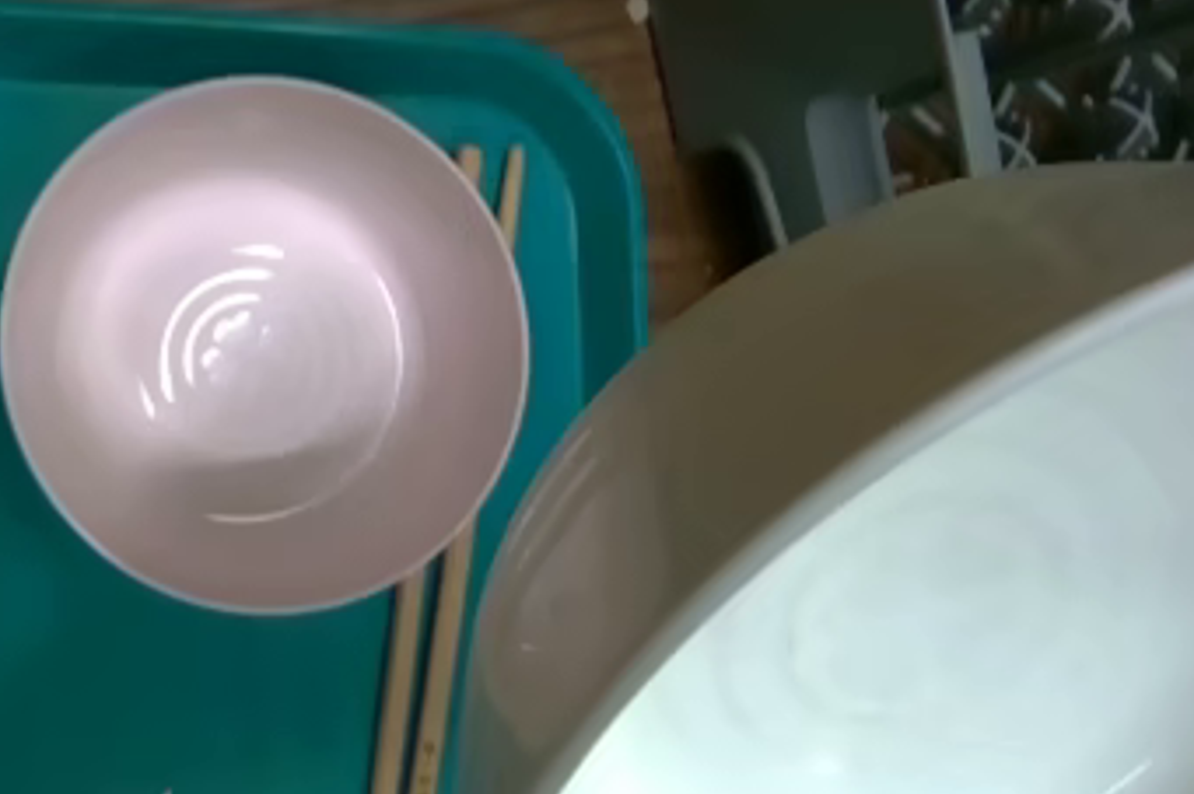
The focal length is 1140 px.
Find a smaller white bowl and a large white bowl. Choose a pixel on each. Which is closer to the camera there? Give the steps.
Smaller white bowl: pixel (260, 299), depth ≈ 29.5 cm
Large white bowl: pixel (1017, 732), depth ≈ 13.5 cm
Depths: 13.5 < 29.5
Closer to the camera: large white bowl
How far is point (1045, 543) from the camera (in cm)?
12.3
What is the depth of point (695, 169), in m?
0.346
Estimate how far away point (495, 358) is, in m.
0.282
